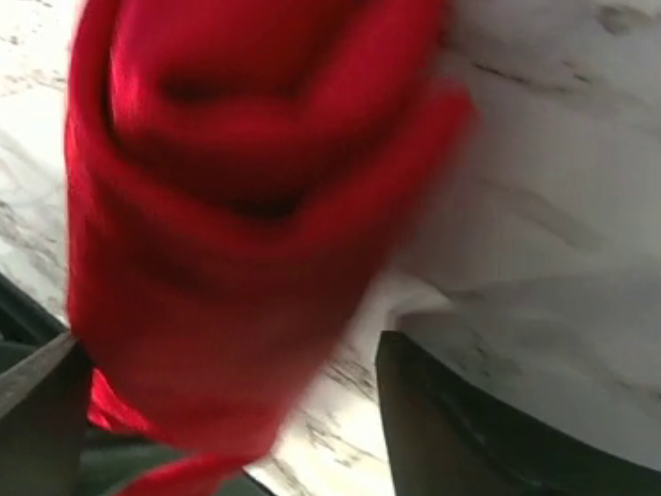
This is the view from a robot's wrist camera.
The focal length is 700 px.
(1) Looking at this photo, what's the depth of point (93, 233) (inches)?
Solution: 3.9
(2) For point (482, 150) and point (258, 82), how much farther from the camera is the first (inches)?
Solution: 0.8
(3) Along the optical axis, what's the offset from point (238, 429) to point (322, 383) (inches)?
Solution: 1.7
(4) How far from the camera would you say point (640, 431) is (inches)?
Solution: 4.7
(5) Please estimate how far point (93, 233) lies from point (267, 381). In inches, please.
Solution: 1.8
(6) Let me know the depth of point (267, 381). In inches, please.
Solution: 5.1
